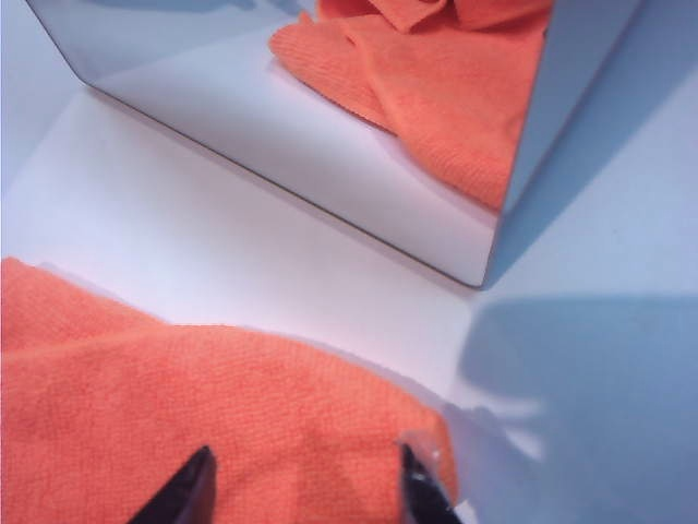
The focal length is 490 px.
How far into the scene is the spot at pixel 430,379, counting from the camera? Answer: around 14.6cm
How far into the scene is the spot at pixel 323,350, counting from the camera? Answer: around 14.5cm
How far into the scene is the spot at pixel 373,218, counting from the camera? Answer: around 16.0cm
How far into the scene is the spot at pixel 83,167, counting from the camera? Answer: around 20.9cm
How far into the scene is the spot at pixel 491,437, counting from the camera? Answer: around 13.7cm
